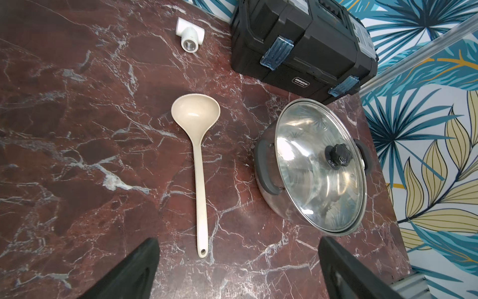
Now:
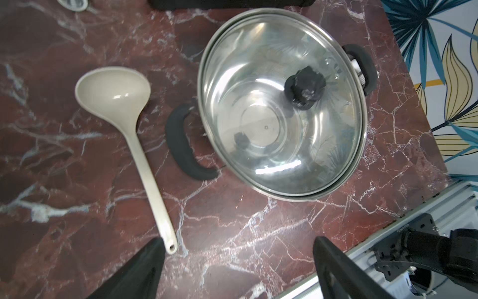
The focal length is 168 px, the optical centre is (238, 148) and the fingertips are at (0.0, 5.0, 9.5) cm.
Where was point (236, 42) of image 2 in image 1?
[298, 112]
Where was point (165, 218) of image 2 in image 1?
[205, 222]
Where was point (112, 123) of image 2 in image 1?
[186, 131]
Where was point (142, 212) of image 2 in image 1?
[187, 211]
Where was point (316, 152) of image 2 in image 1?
[326, 204]
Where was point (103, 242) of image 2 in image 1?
[150, 226]
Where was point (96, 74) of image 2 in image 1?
[195, 95]
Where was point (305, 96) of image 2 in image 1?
[340, 160]
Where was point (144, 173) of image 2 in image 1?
[198, 178]
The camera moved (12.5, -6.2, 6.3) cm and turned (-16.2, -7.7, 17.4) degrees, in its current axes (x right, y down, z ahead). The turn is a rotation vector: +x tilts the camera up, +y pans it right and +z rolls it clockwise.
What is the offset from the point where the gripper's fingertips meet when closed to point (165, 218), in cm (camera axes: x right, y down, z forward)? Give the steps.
Same point in image 1: (205, 222)
Lens distortion: small
Corrected for the turn = (205, 222) rotated by (16.2, 7.7, -17.4) degrees = (244, 173)
Parallax in x = 244 - 165 = 79 px
Pixels from centre = 244 - 238 = 6 px
Depth = (focal length * move right - pixels from centre * move ahead) / parallax = (168 * 12.5 - 6 * 6.3) / 79 = (2100 - 37.8) / 79 = 2062.2 / 79 = 26.1 cm
Right of the camera ≈ -11.3 cm
Down from the camera ≈ 10.2 cm
From the fingertips = (right, down, depth) - fingertips = (-11.3, 10.2, 26.1) - (0.0, 5.0, 9.5) = (-11.3, 5.2, 16.6) cm
Would the fingertips close on that exact spot? no
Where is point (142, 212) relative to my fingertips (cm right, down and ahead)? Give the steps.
Same point in image 1: (187, 211)
Lens distortion: small
Corrected for the turn = (187, 211) rotated by (16.2, 7.7, -17.4) degrees = (225, 168)
Parallax in x = 225 - 142 = 83 px
Pixels from centre = 225 - 238 = -13 px
Depth = (focal length * move right - pixels from centre * move ahead) / parallax = (168 * 12.5 - (-13) * 6.3) / 83 = (2100 - (-81.9)) / 83 = 2181.9 / 83 = 26.3 cm
Right of the camera ≈ -15.2 cm
Down from the camera ≈ 9.4 cm
From the fingertips = (right, down, depth) - fingertips = (-15.2, 9.4, 26.3) - (0.0, 5.0, 9.5) = (-15.2, 4.4, 16.8) cm
Would the fingertips close on that exact spot? no
